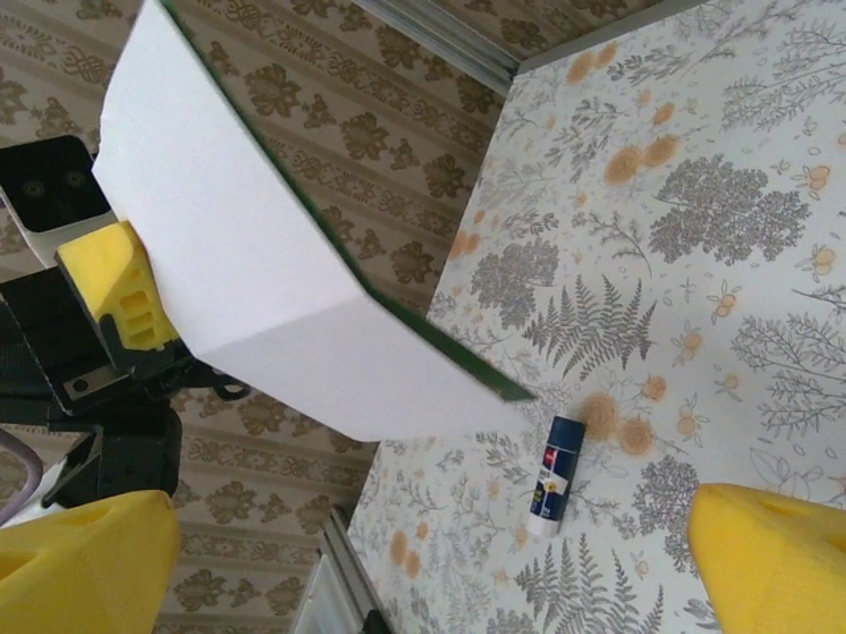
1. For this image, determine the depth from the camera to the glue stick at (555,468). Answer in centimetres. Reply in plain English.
The range from the camera to the glue stick at (555,468) is 42.0 cm.
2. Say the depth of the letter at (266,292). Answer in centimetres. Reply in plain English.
Looking through the camera, the letter at (266,292) is about 16.1 cm away.
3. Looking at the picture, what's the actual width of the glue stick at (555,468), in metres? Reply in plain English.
For the glue stick at (555,468), the width is 0.028 m.
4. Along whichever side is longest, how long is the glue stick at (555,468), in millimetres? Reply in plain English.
Tip to tip, the glue stick at (555,468) measures about 96 mm.
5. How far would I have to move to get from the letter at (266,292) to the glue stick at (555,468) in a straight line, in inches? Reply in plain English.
The vector from the letter at (266,292) to the glue stick at (555,468) has a length of 13.0 in.
